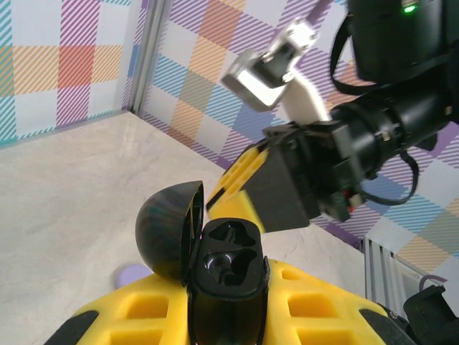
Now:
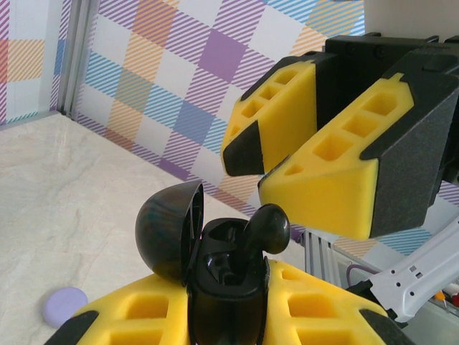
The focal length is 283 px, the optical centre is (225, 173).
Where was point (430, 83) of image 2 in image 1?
moved
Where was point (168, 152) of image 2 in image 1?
[226, 151]
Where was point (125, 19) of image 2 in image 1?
[192, 23]
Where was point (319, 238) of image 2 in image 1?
[380, 246]
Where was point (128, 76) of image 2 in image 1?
[192, 77]
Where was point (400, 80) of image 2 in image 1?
moved
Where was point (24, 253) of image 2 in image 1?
[101, 231]
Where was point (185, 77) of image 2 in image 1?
hidden
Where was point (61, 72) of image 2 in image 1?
[133, 75]
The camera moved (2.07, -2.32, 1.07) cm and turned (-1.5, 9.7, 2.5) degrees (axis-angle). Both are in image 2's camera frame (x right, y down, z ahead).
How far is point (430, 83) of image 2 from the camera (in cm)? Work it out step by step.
Match in image 1: it moved, so can't triangulate
Depth by eye ≈ 8.9 cm
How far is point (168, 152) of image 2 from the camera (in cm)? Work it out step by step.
Match in image 1: (226, 151)
Lens distortion: small
Without the rotation = (226, 151) rotated by (1.5, -9.7, -2.5) degrees = (176, 144)
Shift in x = 176 - 168 = 8 px, too small to triangulate
Depth by eye ≈ 77.1 cm
